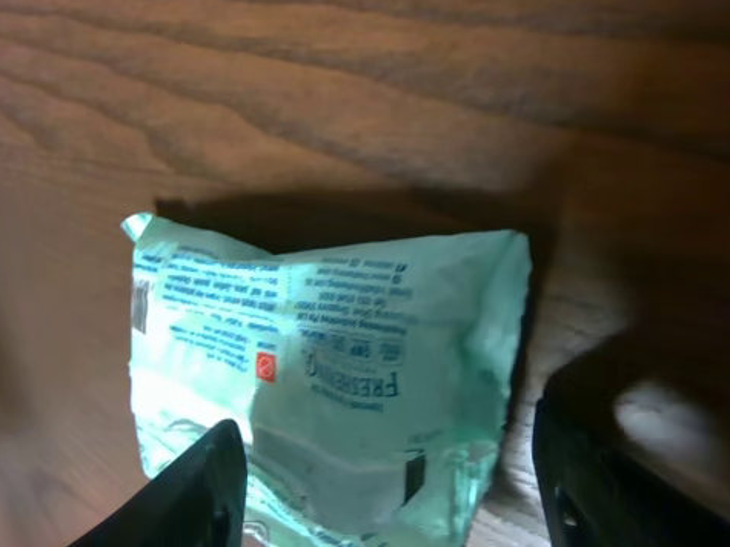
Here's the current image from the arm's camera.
Distance of the point at column 120, row 500 from the lens? Report lengths in cm. Answer: 23.3 centimeters.
Which is farther out, the point at column 683, row 22 or the point at column 100, row 306? Answer: The point at column 100, row 306.
Identify whichever of the point at column 649, row 103 and the point at column 397, row 20 lies farther from the camera. Answer: The point at column 397, row 20.
